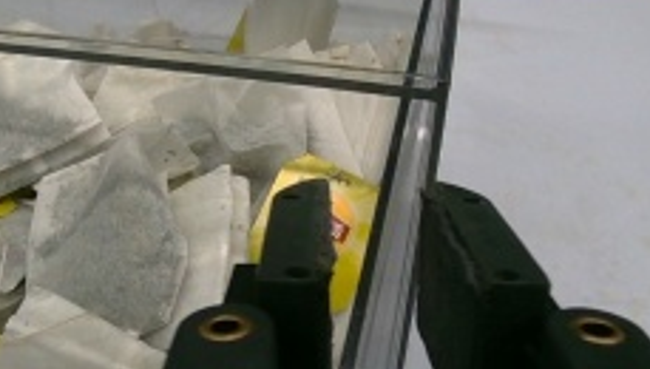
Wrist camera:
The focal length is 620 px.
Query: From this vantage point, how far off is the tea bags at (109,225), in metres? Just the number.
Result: 0.118
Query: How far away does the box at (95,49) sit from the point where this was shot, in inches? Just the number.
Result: 4.9
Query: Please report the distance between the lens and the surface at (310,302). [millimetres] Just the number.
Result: 73
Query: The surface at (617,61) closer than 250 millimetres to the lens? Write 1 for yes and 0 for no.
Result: 0
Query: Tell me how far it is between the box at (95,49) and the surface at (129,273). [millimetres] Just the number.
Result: 47
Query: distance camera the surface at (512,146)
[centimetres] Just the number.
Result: 27.4
